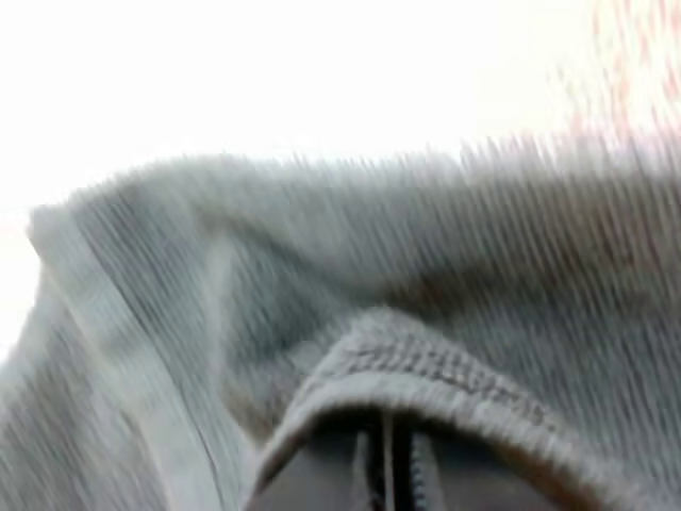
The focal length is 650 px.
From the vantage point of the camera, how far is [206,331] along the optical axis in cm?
15.2

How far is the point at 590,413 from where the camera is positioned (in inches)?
4.96

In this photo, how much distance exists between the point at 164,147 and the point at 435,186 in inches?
2.82

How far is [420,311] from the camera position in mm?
135

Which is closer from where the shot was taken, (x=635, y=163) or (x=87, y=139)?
(x=635, y=163)

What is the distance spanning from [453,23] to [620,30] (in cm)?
3.3

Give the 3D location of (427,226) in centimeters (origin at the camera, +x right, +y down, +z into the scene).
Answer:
(1.6, -0.8, 13.5)

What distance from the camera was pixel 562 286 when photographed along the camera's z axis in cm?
12.8

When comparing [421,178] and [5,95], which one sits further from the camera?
[5,95]

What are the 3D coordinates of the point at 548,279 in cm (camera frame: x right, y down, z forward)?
(3.9, 0.3, 12.8)

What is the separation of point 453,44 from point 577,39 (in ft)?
0.080

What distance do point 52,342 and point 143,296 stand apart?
3.0cm

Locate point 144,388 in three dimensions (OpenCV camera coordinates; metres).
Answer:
(-0.050, 0.030, 0.159)

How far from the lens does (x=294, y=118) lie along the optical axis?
0.149 m

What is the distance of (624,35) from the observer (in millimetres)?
123

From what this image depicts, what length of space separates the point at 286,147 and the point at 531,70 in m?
0.056

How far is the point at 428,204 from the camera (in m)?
0.136

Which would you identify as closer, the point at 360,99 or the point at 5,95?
the point at 360,99

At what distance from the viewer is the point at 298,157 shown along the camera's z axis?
14.8cm

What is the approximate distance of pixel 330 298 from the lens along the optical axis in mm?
141

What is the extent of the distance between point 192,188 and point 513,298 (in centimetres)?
8.0
